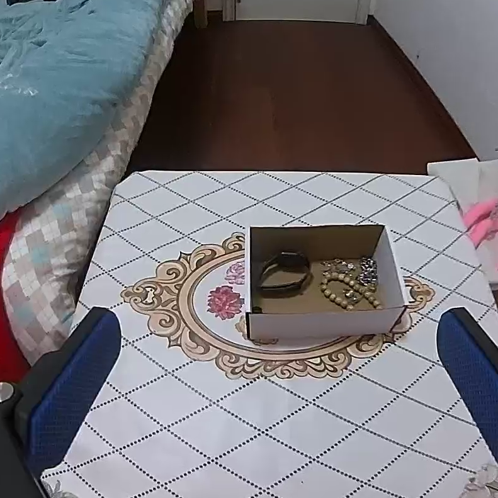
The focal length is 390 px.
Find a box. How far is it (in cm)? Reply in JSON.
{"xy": [313, 319], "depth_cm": 40.3}
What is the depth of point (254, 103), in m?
1.592
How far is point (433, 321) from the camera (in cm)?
45.7
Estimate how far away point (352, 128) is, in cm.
149.9
